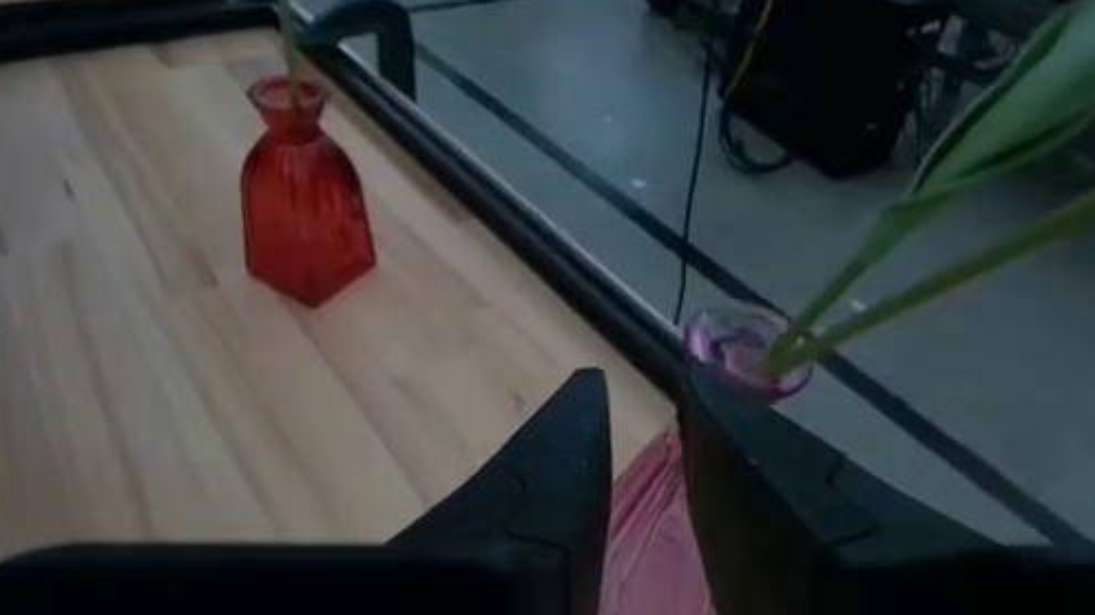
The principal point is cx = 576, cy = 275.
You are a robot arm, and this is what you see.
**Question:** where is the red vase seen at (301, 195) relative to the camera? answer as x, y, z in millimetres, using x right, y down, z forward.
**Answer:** (-138, -39, 355)

